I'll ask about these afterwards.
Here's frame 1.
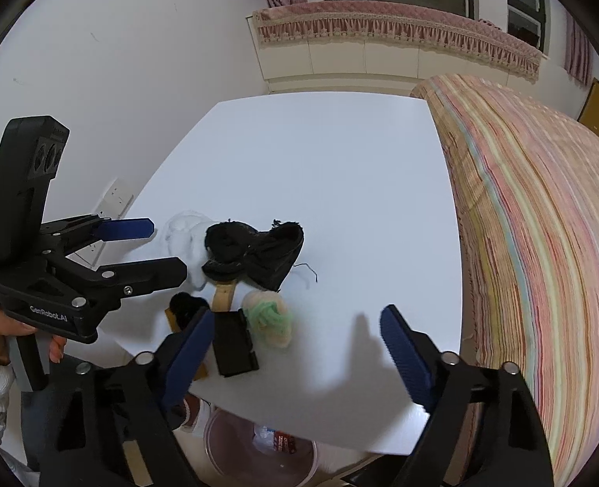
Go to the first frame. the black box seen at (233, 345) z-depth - 133 mm
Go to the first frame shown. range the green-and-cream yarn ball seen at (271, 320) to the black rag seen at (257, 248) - 42 mm
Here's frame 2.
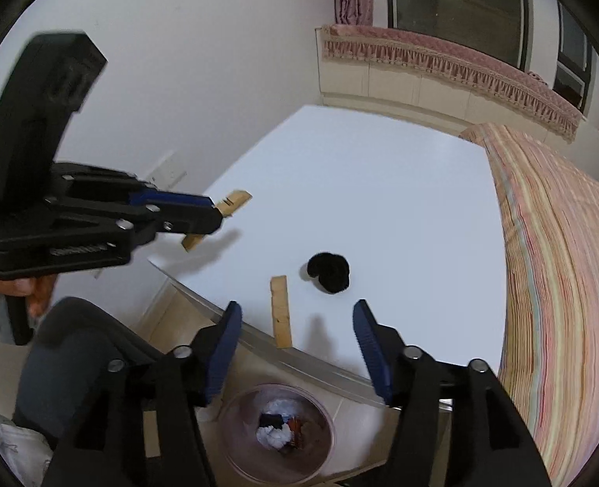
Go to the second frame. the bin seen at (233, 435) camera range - 346 mm
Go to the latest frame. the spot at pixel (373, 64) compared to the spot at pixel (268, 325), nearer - the spot at pixel (268, 325)
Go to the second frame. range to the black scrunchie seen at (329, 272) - 178 mm
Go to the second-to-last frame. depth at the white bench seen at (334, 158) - 218 mm
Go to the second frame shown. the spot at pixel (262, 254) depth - 215 mm
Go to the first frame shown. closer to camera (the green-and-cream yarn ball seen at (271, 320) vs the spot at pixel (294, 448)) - the green-and-cream yarn ball seen at (271, 320)
